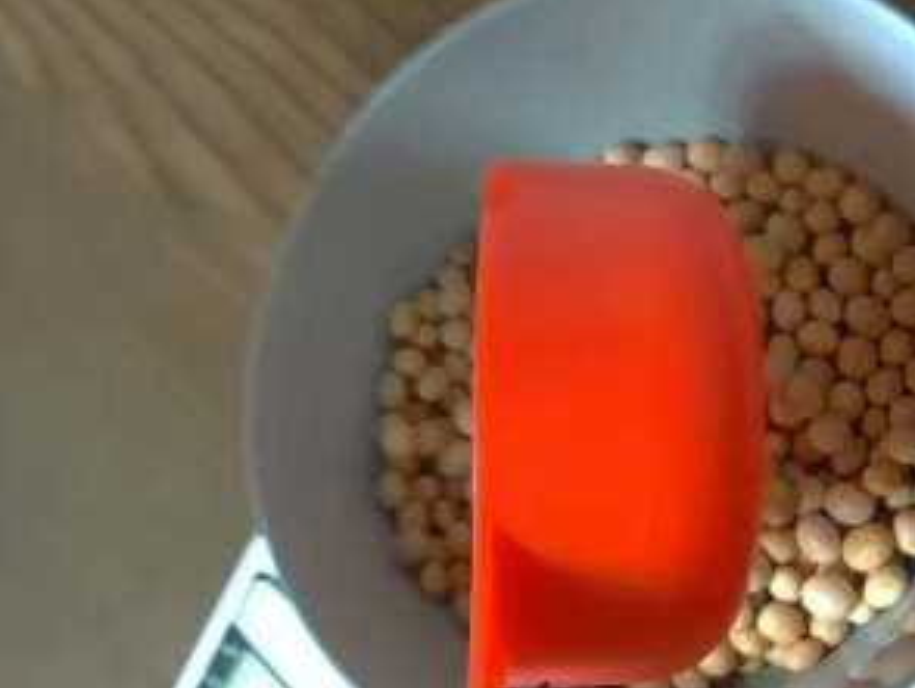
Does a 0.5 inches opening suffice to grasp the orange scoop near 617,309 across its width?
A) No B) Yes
A) No
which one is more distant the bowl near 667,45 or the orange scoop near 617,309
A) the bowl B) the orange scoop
A) the bowl
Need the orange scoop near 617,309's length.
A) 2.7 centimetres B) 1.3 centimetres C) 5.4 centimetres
C) 5.4 centimetres
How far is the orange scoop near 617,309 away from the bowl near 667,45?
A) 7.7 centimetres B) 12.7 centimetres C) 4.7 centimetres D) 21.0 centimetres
A) 7.7 centimetres
